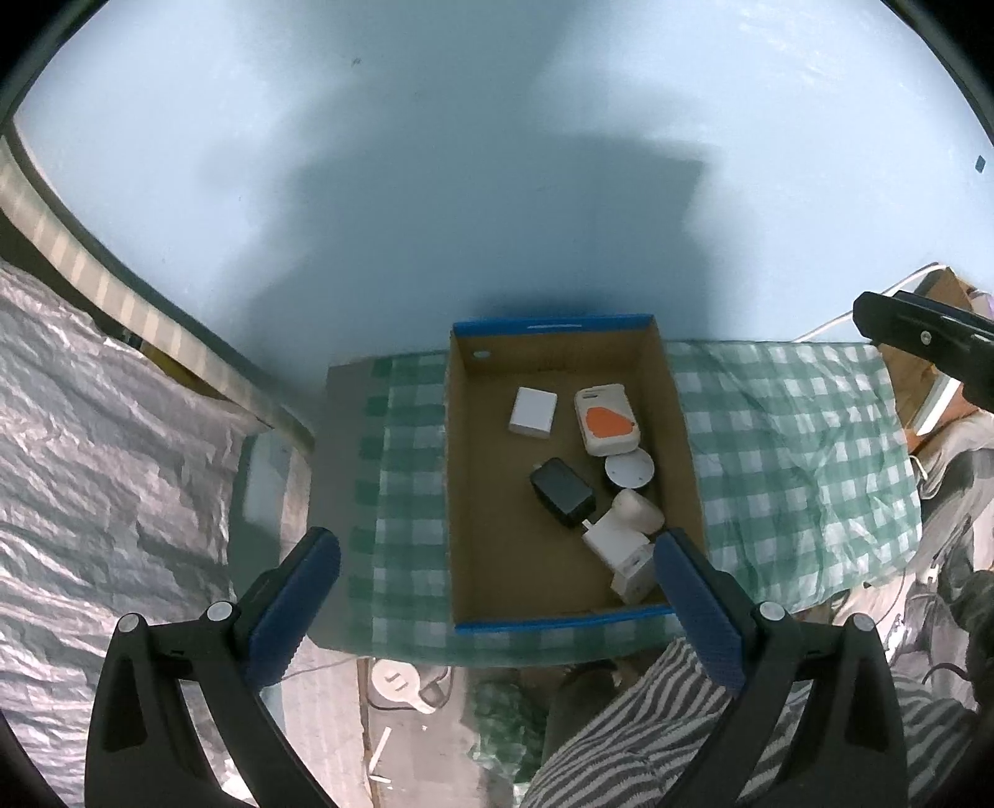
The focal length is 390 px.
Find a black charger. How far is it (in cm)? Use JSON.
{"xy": [563, 491], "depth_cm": 38.4}
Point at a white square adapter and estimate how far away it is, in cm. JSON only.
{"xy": [533, 413], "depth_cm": 45.0}
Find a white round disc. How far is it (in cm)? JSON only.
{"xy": [629, 470], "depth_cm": 40.4}
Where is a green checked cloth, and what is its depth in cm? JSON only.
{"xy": [796, 460], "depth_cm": 41.7}
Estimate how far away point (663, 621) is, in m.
0.363
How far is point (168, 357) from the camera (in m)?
0.362
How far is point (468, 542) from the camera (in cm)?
39.2
